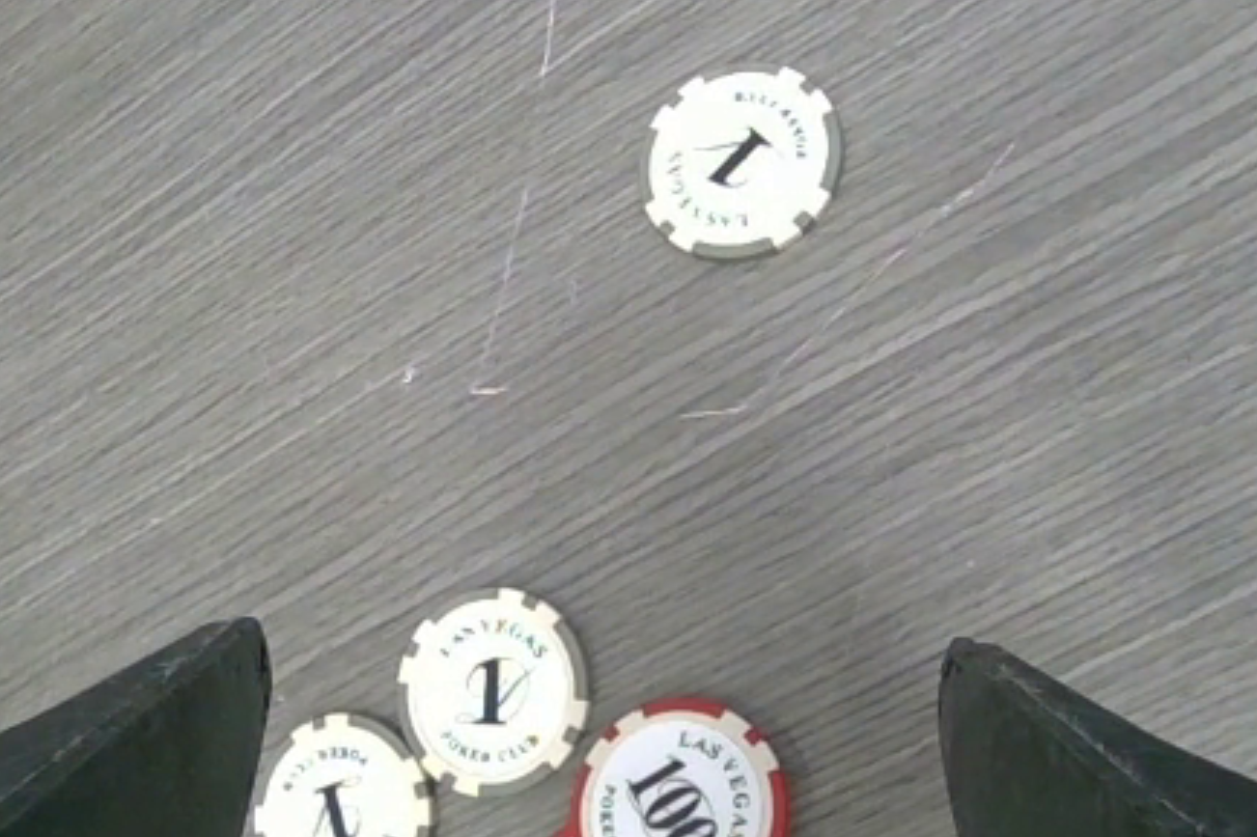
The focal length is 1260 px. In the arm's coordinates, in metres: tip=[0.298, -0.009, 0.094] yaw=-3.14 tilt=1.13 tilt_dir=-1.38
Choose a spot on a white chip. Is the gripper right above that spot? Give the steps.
White chip: at (343, 809)
Spot straight below the gripper: (766, 705)
Gap right in the picture ≈ -0.084 m
Gap up in the picture ≈ -0.019 m
Picture right, in the arm's axes = (cos(yaw), sin(yaw)) = (cos(-3.14), sin(-3.14)) = (-1.000, -0.002)
Picture up, in the arm's axes = (-sin(yaw), cos(yaw)) = (0.002, -1.000)
Move = gap right · picture right + gap up · picture up = -0.084 · (-1.000, -0.002) + (-0.019) · (0.002, -1.000) = (0.084, 0.019) m
Target = tip + move = (0.298, -0.009) + (0.084, 0.019) = (0.382, 0.010) m
Distance to move = √(0.084² + 0.019²) = 0.086 m
Lined up (within 0.02 m)? 0.086 ≥ 0.02, so no
